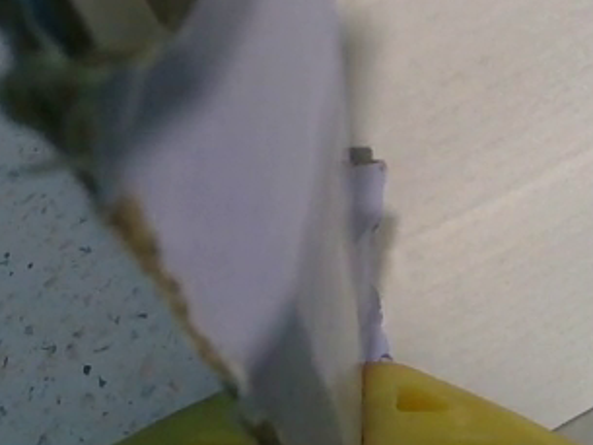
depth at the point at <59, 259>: 19 centimeters
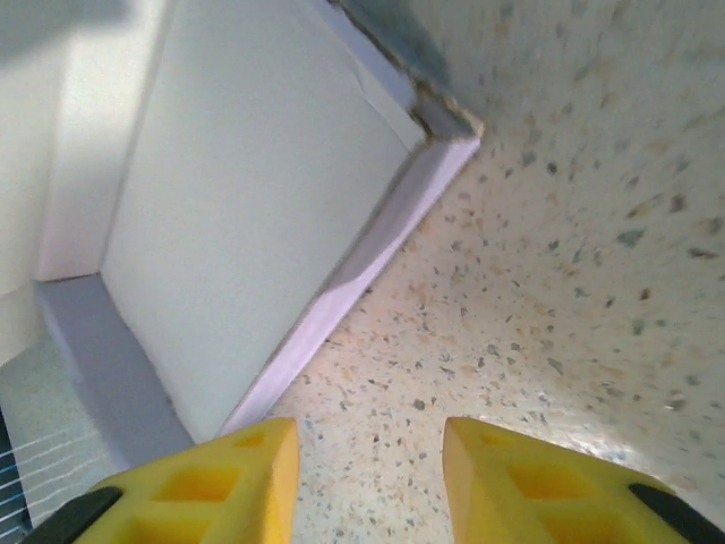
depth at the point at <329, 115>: 13 centimeters
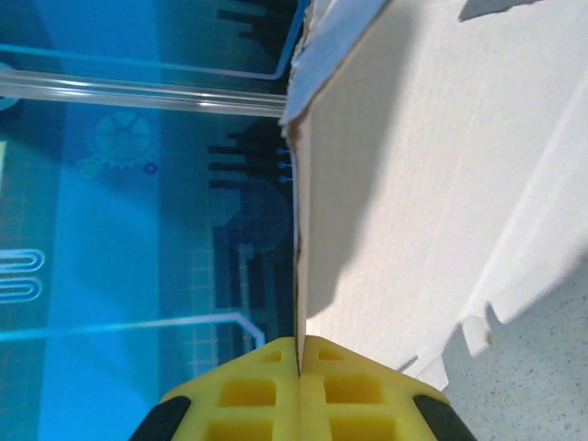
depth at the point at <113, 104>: 79 centimeters
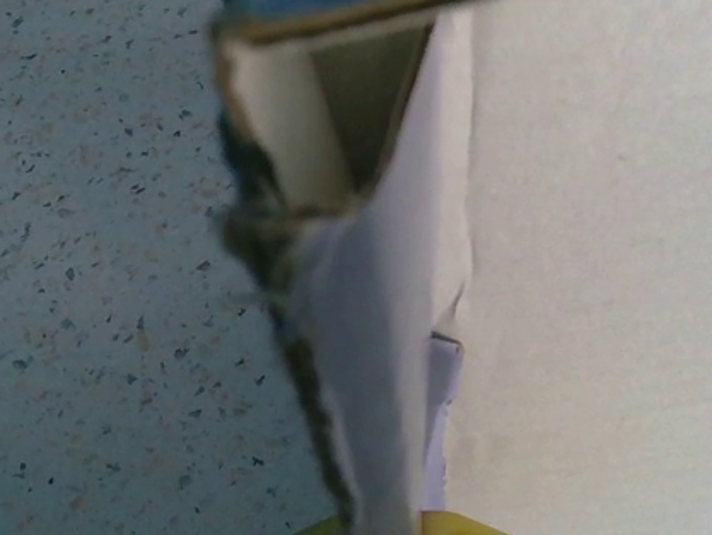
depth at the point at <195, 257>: 18 centimeters
